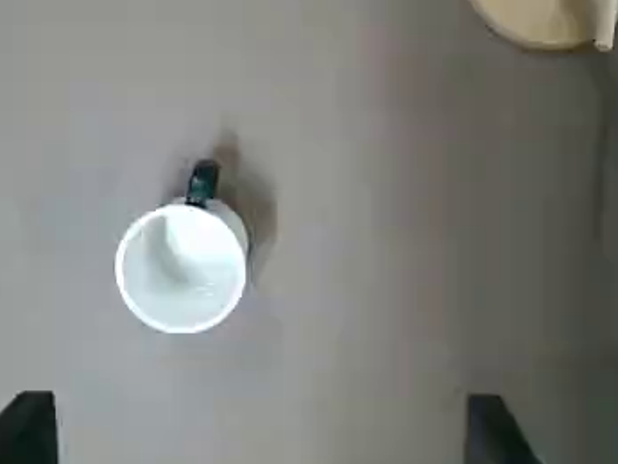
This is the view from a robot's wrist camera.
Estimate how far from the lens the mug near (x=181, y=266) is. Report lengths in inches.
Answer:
~23.5 inches
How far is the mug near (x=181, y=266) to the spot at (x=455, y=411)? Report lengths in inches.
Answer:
~10.7 inches
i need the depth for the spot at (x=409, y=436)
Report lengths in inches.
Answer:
~24.8 inches
